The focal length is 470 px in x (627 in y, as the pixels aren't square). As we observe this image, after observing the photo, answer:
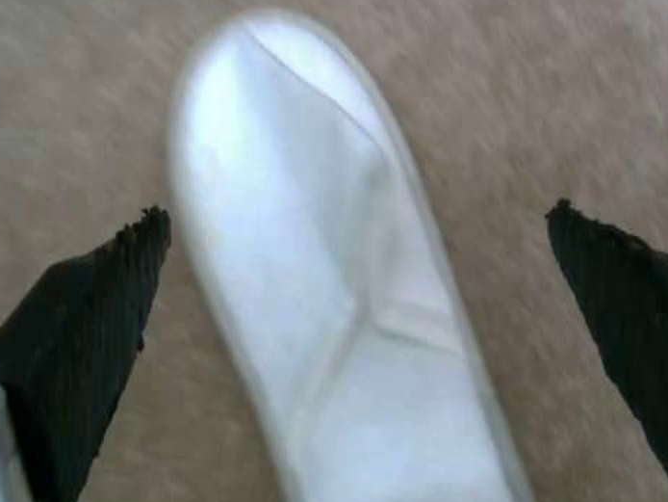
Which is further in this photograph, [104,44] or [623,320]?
[104,44]

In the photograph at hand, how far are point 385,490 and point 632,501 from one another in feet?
0.320

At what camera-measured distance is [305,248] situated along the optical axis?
0.195 metres

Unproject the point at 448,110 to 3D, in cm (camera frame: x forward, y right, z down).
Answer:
(24.2, 5.9, -5.5)

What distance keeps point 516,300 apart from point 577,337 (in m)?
0.027

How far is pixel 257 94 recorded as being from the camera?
8.69 inches

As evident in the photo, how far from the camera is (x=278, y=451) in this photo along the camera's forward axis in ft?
0.628

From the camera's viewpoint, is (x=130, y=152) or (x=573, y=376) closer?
(x=573, y=376)

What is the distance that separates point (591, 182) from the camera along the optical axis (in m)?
0.224

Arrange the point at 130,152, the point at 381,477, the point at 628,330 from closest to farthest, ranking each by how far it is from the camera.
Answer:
the point at 628,330 < the point at 381,477 < the point at 130,152

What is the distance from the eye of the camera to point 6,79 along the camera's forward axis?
0.270 meters

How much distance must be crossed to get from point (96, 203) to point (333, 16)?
0.493ft

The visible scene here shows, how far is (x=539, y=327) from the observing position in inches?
8.11

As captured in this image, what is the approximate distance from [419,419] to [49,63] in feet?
0.847

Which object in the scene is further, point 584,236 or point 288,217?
point 288,217

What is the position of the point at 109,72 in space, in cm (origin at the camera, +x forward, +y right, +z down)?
(26.6, -13.1, -7.8)

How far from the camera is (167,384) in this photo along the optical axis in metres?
0.211

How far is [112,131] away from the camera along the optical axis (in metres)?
0.253

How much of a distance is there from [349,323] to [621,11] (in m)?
0.202

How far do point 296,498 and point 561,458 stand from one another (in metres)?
0.106

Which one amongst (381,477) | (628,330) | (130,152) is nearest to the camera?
(628,330)

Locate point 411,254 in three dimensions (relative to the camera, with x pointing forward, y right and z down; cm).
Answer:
(19.2, 3.1, 0.1)

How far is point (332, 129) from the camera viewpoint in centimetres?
20.8
